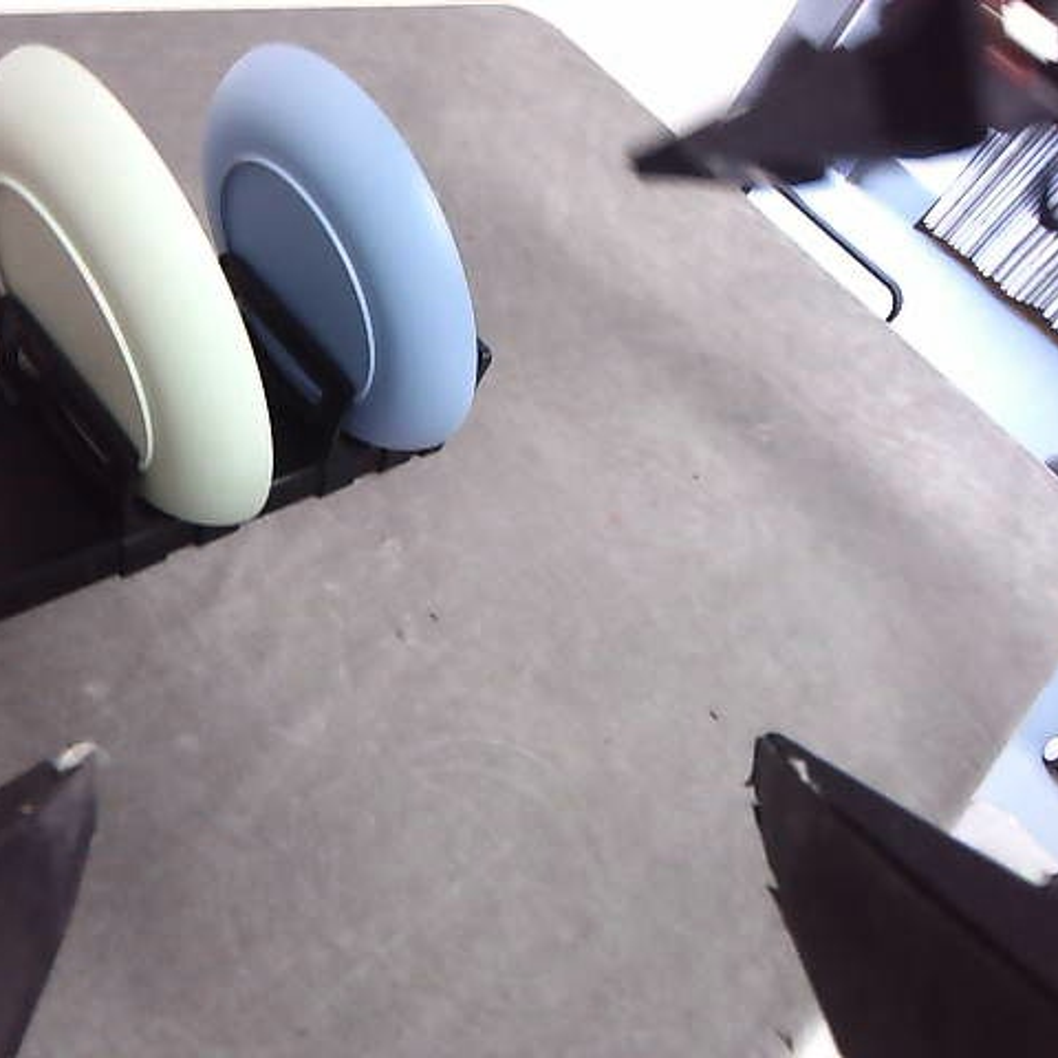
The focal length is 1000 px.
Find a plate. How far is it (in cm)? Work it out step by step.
Location: (318, 197)
Endpoints: (228, 74), (464, 415)
Size in the image = √((464 - 228)² + (415 - 74)²) = 415 px
Real size ≈ 18.2 cm
Depth = focal length × real size / size in the image = 1000 × 18.2 / 415 = 43.9 cm
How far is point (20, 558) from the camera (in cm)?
43.9
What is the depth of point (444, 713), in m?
0.477
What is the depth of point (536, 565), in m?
0.564
